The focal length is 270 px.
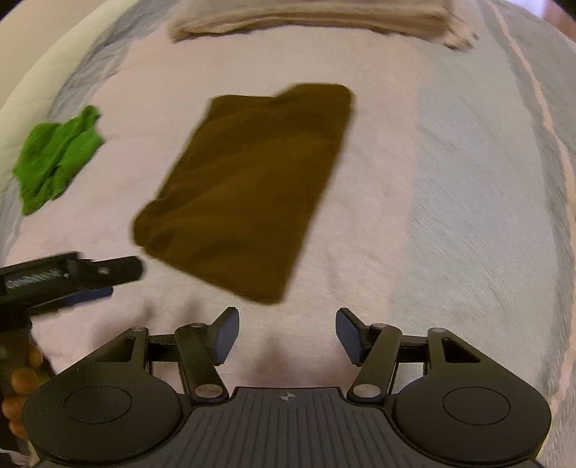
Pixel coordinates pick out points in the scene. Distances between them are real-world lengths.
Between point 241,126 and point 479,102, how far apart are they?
1.234ft

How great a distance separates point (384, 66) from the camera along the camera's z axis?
1.147ft

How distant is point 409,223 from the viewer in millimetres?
268

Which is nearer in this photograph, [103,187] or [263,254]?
[263,254]

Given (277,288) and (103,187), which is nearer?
(277,288)

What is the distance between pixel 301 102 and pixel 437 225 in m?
0.233

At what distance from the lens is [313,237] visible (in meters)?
0.283

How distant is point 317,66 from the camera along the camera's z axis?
0.374 m

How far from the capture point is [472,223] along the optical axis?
25.3 cm

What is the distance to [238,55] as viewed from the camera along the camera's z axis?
1.412ft

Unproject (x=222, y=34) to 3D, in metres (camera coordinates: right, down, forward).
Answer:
(-0.167, -0.528, 0.484)

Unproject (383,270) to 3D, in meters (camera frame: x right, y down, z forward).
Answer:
(0.095, 0.022, 0.260)

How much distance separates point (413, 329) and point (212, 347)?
0.713 ft

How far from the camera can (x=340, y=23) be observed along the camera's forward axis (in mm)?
388

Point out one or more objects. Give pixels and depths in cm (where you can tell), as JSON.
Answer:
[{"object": "folded brown garment", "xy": [245, 186], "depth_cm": 30.6}, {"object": "pink bedspread", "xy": [378, 234], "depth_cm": 27.1}, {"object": "beige blanket", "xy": [316, 19]}, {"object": "pale pink blanket", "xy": [378, 202], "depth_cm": 28.2}, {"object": "crumpled green cloth", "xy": [58, 158]}]

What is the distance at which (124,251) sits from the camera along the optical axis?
12.86 inches

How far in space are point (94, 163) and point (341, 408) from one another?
0.592 meters
